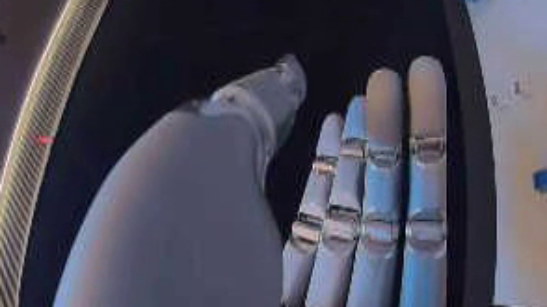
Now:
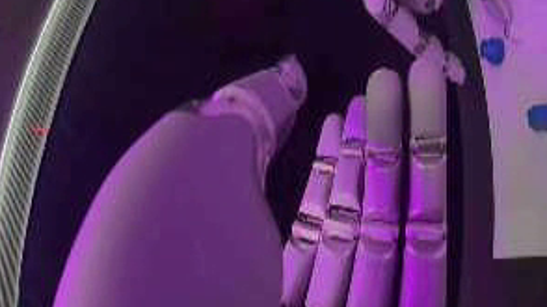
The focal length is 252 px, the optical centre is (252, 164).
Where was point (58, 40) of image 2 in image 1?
[64, 51]
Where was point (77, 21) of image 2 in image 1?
[83, 33]
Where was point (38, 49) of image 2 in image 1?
[44, 60]
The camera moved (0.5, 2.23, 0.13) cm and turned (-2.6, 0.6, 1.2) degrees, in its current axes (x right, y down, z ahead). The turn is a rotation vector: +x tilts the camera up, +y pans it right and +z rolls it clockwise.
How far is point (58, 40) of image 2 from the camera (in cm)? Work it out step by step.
Match in image 1: (64, 51)
Lens distortion: too large to triangulate
Depth ≈ 112.9 cm
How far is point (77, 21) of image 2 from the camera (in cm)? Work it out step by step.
Match in image 1: (83, 33)
Lens distortion: too large to triangulate
Depth ≈ 121.6 cm
